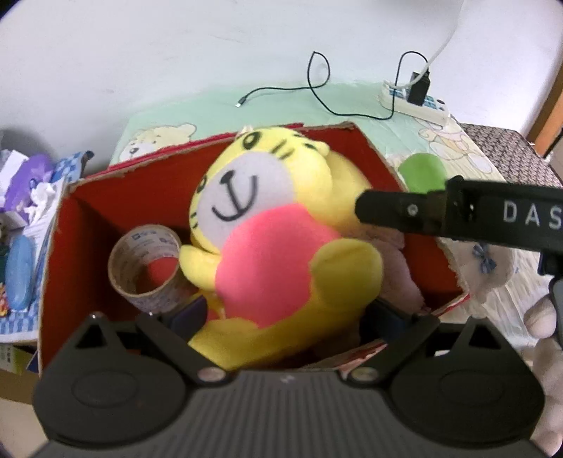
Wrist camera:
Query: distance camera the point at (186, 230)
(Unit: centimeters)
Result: Somewhere near 27.1 centimeters.
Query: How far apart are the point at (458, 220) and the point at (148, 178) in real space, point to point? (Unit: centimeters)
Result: Somewhere around 23.3 centimeters.
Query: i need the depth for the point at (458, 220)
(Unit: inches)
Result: The point at (458, 220) sits about 2.7 inches away.
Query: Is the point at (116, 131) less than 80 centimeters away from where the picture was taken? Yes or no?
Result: Yes
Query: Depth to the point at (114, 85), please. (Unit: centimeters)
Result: Roughly 40.7 centimeters.
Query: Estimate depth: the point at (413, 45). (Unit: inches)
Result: It's 19.4 inches away.
